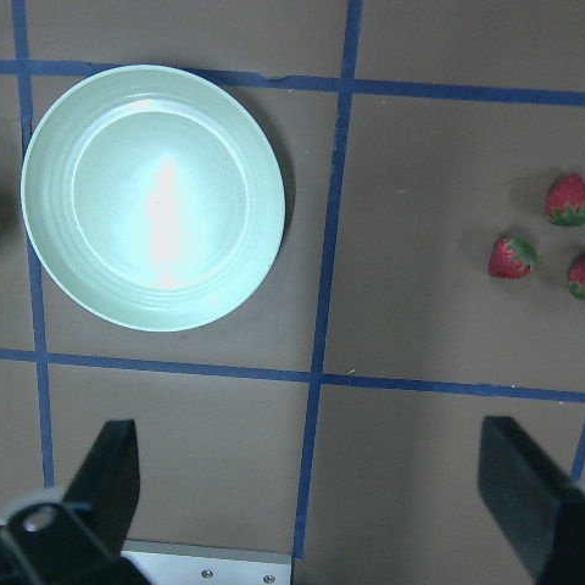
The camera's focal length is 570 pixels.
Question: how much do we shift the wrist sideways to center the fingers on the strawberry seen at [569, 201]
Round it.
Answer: Right by 0.20 m

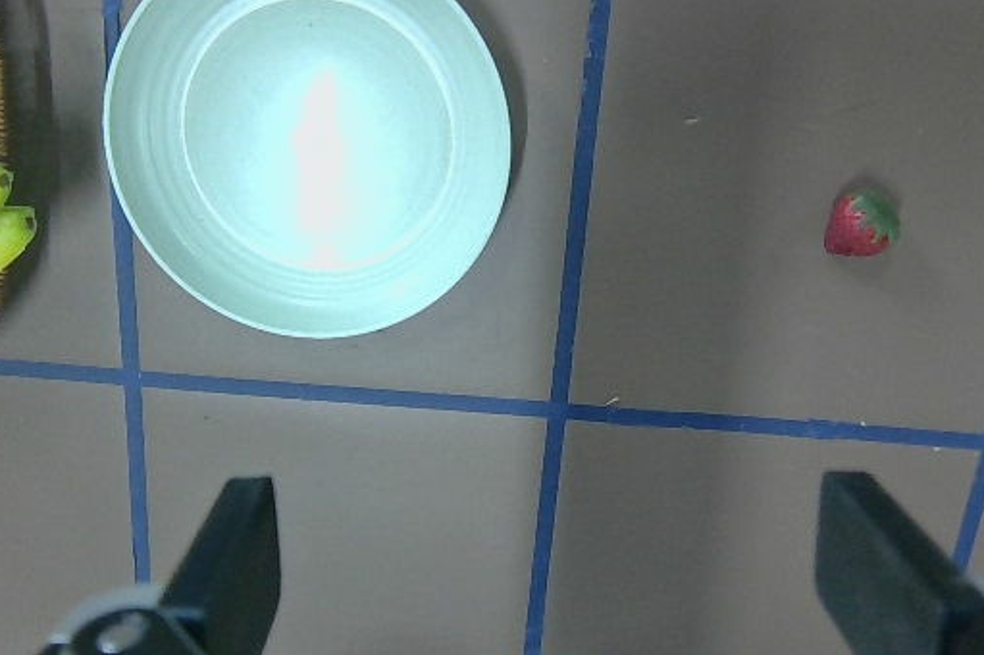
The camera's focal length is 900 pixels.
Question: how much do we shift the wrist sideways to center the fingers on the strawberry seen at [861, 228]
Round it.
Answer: Right by 0.16 m

